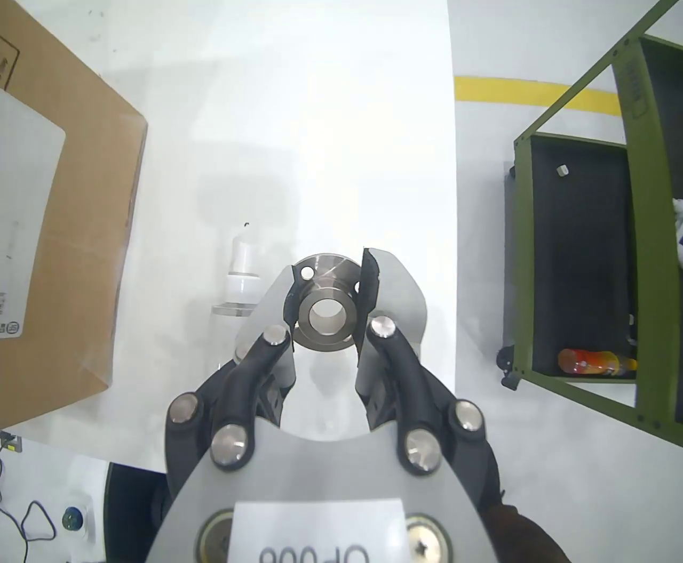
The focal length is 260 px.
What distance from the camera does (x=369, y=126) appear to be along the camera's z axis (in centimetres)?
20.7

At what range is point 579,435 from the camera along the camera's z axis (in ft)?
2.410

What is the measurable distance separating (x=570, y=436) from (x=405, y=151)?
3.504 ft

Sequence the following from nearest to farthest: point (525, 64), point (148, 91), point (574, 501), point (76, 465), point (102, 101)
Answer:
1. point (102, 101)
2. point (148, 91)
3. point (76, 465)
4. point (574, 501)
5. point (525, 64)

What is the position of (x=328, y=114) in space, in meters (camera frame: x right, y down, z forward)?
(-0.001, -0.134, 0.211)

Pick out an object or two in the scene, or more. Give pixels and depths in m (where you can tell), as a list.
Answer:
- metal flanged bushing (324,318)
- green cart (575,256): 0.673 m
- orange bottle (594,362): 0.591 m

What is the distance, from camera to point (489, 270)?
809 millimetres

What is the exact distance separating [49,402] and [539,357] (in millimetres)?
909

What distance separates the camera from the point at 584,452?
2.378ft

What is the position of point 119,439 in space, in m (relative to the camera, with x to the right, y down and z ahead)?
(-0.172, 0.135, 0.200)

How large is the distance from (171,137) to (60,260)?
0.429ft

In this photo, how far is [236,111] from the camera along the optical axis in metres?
0.217

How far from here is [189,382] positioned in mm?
200

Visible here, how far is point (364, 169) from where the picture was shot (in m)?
0.205

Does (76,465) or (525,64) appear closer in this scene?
(76,465)

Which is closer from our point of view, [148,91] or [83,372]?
[83,372]

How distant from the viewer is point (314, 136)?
21.0 centimetres

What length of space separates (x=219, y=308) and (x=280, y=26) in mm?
258
